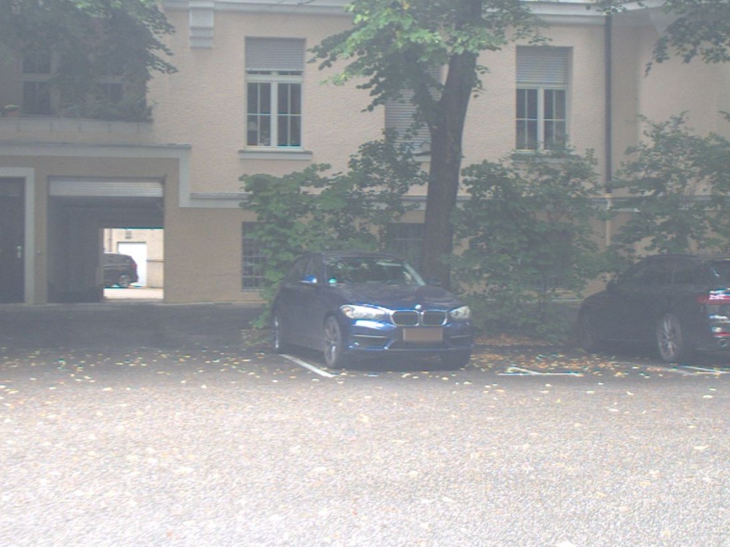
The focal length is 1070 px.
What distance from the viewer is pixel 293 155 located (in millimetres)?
23303

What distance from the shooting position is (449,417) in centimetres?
897

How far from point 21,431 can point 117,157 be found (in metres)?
15.0

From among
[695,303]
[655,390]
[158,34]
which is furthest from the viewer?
[158,34]

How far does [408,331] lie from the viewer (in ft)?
41.2

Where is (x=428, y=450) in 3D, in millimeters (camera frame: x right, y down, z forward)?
(432, 1162, 7523)

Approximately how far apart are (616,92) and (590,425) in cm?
1749

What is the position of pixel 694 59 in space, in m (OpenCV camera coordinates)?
(7.25, -4.51, 24.09)

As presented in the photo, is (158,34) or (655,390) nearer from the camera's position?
(655,390)

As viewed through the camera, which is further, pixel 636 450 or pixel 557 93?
pixel 557 93

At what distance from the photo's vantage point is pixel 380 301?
41.6ft

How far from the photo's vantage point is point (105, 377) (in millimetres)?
11623

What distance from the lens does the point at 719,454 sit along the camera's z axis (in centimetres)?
769

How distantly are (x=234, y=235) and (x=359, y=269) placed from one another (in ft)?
25.4

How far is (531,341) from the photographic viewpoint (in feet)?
57.6

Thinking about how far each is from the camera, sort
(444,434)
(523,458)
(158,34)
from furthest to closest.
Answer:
(158,34) > (444,434) > (523,458)

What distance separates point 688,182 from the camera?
20.0 m

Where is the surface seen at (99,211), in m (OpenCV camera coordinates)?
(-7.15, -1.59, 28.46)

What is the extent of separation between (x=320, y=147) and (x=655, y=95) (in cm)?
777

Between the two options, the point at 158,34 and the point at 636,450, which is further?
the point at 158,34

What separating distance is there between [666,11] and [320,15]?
7519 millimetres

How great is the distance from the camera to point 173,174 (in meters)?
22.7

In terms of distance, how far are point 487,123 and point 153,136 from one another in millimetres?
7484
